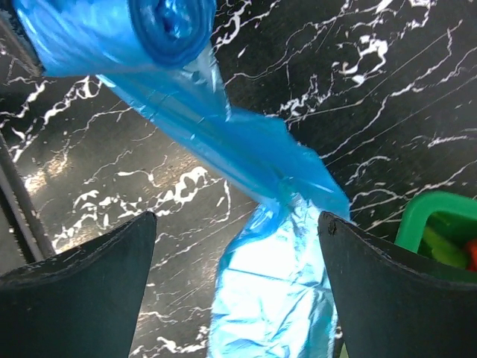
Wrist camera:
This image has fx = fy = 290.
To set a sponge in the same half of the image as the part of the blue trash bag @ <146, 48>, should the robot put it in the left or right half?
left
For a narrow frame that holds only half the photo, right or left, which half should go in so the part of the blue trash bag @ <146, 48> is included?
left
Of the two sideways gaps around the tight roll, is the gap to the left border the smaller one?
yes
